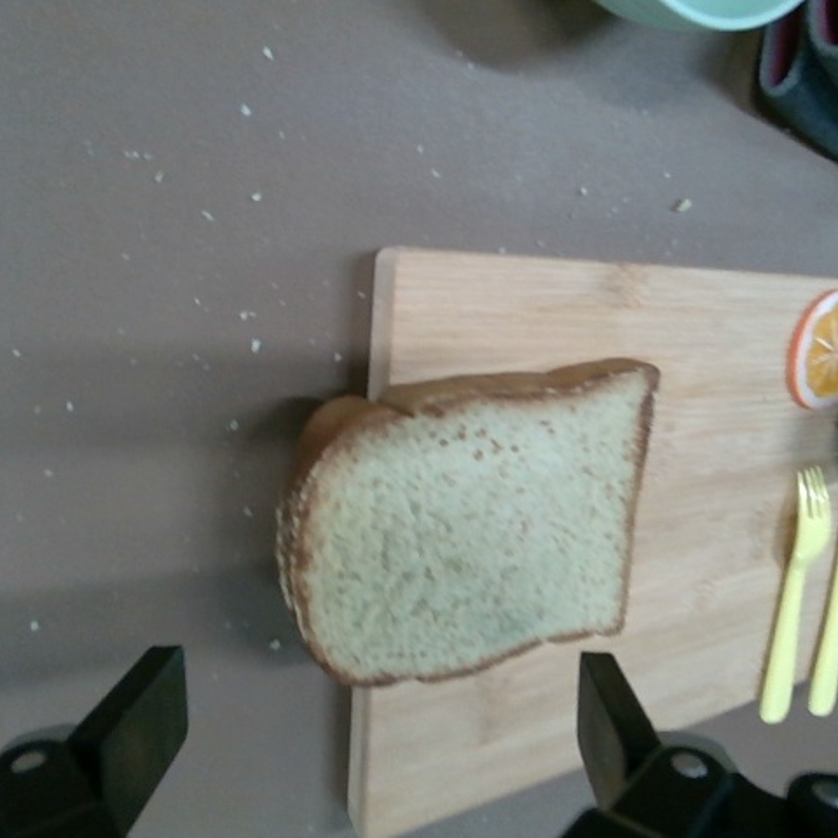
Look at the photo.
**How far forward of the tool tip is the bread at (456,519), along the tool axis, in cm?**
6.9 centimetres

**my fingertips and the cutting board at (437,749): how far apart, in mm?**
140 millimetres

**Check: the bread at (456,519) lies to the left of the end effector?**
no

